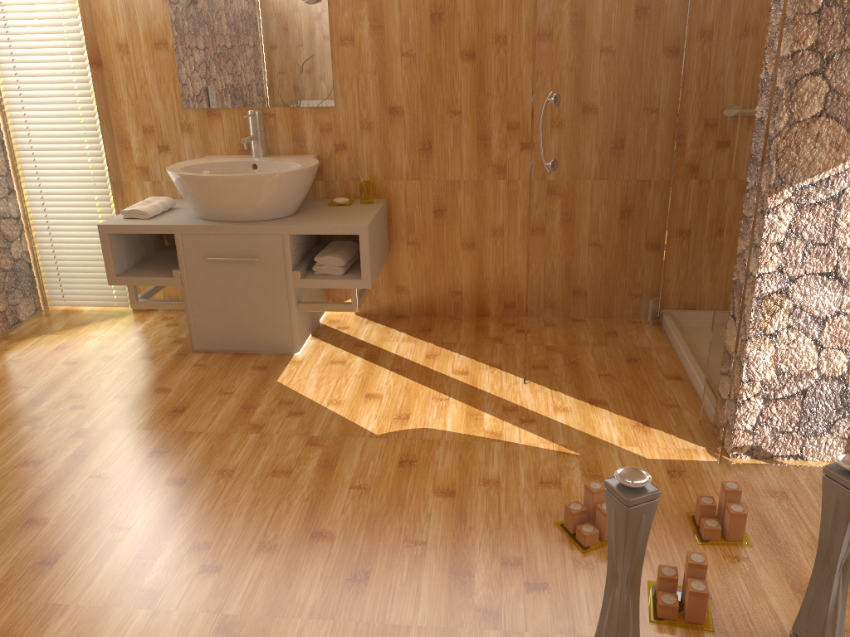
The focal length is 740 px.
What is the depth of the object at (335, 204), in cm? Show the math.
Opposite edges: (327, 203), (353, 202)
Real span ≈ 11.8 cm
Span in pixels = √((353 − 327)² + (203 − 202)²) = 26 px
Depth = focal length × real span / span in pixels = 740 × 11.8 / 26 = 335.8 cm
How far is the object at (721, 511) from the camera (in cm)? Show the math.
Opposite edges: (723, 480), (723, 544)
Real span ≈ 17.2 cm
Span in pixels = 544 − 480 = 64 px
Depth = focal length × real span / span in pixels = 740 × 17.2 / 64 = 198.9 cm
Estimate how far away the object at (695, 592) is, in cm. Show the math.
Opposite edges: (687, 552), (687, 626)
Real span ≈ 17.3 cm
Span in pixels = 626 − 552 = 74 px
Depth = focal length × real span / span in pixels = 740 × 17.3 / 74 = 173.0 cm
